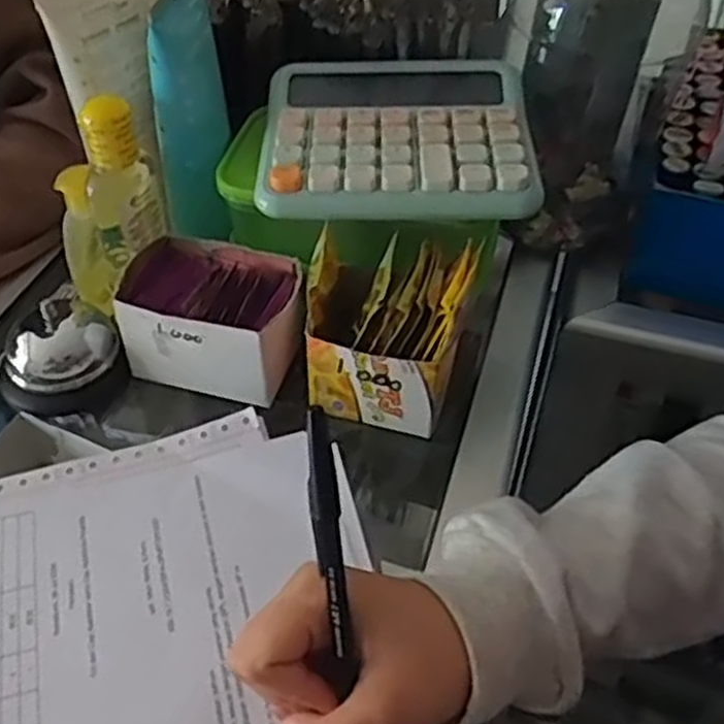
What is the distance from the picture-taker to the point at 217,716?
343 mm

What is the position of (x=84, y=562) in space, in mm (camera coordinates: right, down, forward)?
(-138, 99, 389)

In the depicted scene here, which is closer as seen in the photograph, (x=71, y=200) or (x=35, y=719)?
(x=35, y=719)

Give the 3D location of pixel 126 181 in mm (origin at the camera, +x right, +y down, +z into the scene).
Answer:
(-135, -104, 442)

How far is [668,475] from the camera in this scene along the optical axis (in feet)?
1.275

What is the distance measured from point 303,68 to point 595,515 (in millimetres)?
301

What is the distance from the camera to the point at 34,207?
533 mm

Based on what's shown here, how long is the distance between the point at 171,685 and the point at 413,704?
11.5cm

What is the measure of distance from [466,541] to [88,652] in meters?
0.178

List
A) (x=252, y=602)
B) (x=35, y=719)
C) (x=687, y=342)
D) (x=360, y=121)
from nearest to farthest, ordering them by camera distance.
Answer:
(x=35, y=719)
(x=252, y=602)
(x=360, y=121)
(x=687, y=342)

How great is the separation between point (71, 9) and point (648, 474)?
39.1cm

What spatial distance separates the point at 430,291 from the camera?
403mm

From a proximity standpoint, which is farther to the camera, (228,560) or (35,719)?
(228,560)

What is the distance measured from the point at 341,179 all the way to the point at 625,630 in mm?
249

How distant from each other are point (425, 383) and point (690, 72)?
1.162 ft

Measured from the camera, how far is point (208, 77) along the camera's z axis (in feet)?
1.500

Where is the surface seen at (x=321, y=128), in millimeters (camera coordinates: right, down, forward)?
(-23, -131, 441)

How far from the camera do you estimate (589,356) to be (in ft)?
1.795

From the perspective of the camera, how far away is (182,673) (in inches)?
13.92

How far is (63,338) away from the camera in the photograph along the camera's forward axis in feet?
1.520

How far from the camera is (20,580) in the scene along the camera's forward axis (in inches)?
14.95

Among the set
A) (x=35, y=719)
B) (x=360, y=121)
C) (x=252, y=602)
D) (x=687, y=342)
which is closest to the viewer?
(x=35, y=719)

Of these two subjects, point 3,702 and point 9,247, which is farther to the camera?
point 9,247
